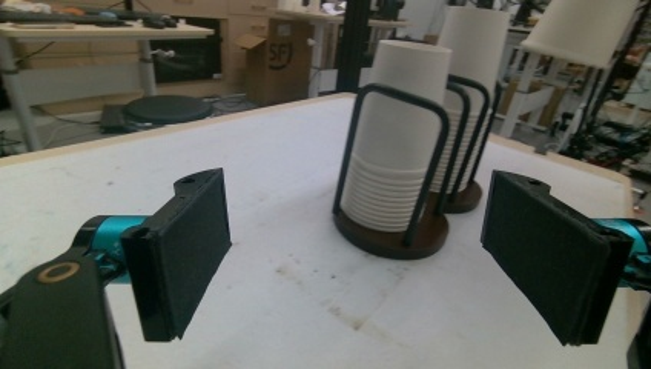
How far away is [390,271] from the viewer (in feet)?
0.855

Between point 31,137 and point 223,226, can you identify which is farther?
point 31,137

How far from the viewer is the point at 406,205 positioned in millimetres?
273

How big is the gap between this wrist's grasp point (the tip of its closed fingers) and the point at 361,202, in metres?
0.169

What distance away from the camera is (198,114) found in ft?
3.818

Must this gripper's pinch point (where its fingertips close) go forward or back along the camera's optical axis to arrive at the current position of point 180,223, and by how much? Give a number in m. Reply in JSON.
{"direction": "back", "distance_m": 0.040}

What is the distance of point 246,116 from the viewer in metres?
0.553

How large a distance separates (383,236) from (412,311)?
0.069m

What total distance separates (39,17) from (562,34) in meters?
1.575

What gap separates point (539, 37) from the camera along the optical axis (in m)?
0.318

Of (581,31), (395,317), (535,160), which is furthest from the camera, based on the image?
(535,160)

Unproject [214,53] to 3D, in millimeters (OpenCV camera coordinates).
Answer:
(-917, -1081, 2731)

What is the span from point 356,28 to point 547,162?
1266 millimetres

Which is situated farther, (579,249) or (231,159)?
(231,159)

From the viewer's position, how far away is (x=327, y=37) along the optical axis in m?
2.529

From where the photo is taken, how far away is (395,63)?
0.769 ft

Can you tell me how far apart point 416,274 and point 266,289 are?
11.7cm

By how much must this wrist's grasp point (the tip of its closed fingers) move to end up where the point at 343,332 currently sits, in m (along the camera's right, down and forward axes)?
(0.001, 0.084, 0.093)

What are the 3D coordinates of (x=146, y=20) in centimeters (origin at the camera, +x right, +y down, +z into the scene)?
(-80.3, -73.5, 148.3)

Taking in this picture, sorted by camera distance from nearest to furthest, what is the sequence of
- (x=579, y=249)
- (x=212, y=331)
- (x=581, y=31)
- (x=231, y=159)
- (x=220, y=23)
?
(x=579, y=249), (x=212, y=331), (x=581, y=31), (x=231, y=159), (x=220, y=23)

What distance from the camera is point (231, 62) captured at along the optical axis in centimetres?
283.7

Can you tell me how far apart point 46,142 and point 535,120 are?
3.867m

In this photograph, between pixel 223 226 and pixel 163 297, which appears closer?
pixel 163 297

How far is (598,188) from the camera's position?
0.456 metres

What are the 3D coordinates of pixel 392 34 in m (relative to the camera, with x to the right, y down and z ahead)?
(0.601, -1.355, 3.002)

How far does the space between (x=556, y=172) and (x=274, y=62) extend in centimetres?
244.1

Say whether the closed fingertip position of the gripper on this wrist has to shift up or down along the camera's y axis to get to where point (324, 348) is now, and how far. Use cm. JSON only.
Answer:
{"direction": "down", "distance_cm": 8.9}
